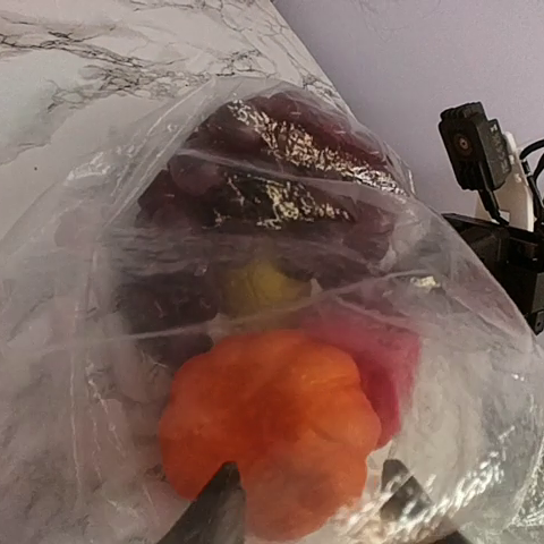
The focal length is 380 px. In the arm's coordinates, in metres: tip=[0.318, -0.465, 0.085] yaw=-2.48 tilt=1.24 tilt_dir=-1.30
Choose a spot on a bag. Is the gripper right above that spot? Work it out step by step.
Bag: pixel (52, 375)
Where the gripper would land: (174, 485)
Gap right in the picture ≈ -0.058 m
Gap up in the picture ≈ 0.029 m
Picture right, in the arm's axes = (cos(yaw), sin(yaw)) = (cos(-2.48), sin(-2.48)) = (-0.789, -0.614)
Picture up, in the arm's axes = (-sin(yaw), cos(yaw)) = (0.614, -0.789)
Move = gap right * picture right + gap up * picture up = -0.058 * (-0.789, -0.614) + 0.029 * (0.614, -0.789) = (0.064, 0.013) m
Goal = tip + move = (0.318, -0.465) + (0.064, 0.013) = (0.382, -0.452) m
Distance to move = sqrt(0.064^2 + 0.013^2) = 0.065 m
Lined up (within 0.02 m)? 0.065 >= 0.02, so no
